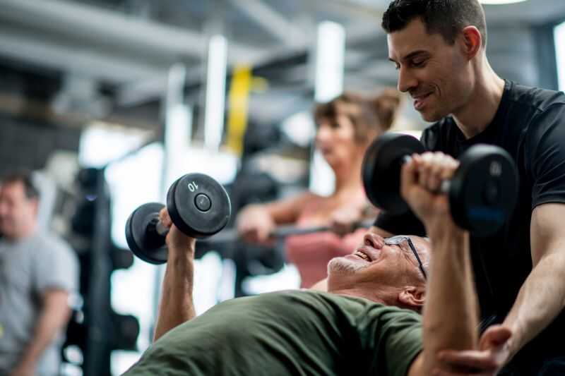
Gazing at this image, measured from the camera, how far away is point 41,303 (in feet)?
12.7

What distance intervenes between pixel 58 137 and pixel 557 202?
6751mm

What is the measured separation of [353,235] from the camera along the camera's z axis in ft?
9.29

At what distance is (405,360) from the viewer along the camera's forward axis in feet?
4.10

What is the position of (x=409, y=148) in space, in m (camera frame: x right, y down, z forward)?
(0.22, -0.07, 1.27)

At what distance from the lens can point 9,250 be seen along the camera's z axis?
3902 mm

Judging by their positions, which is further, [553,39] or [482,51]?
[553,39]

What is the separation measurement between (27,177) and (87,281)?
2.79 ft

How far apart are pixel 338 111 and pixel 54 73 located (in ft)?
17.8

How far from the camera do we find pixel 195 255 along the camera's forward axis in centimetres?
441

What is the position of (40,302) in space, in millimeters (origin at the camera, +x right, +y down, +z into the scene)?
(-1252, 592, 3879)

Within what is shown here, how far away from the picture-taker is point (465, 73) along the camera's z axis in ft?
5.52

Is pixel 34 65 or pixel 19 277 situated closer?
pixel 19 277

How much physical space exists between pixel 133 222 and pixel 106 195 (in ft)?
9.25

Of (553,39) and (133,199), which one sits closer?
(553,39)

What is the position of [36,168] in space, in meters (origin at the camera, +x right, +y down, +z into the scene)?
(-2.42, -0.19, 7.36)

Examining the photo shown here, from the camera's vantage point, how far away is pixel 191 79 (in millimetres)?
5059

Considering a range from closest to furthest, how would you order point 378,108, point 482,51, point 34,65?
point 482,51 < point 378,108 < point 34,65

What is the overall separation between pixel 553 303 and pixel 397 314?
12.3 inches

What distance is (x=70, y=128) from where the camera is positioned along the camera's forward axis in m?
7.73

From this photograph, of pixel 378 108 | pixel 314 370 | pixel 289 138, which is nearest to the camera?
pixel 314 370

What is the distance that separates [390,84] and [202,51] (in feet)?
6.63

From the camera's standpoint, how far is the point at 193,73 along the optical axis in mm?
5117
